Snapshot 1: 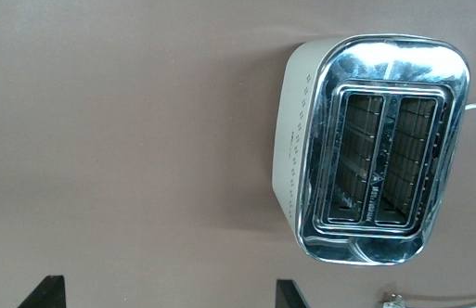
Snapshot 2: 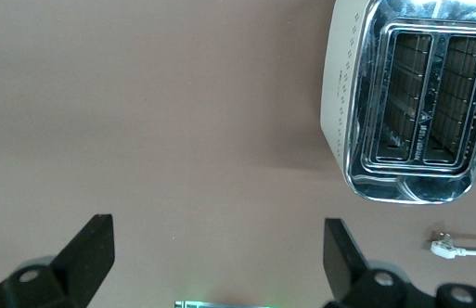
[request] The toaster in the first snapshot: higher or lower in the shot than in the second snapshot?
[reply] lower
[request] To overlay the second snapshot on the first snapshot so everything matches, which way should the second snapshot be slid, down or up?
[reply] down
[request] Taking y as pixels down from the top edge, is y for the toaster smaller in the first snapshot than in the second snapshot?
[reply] no
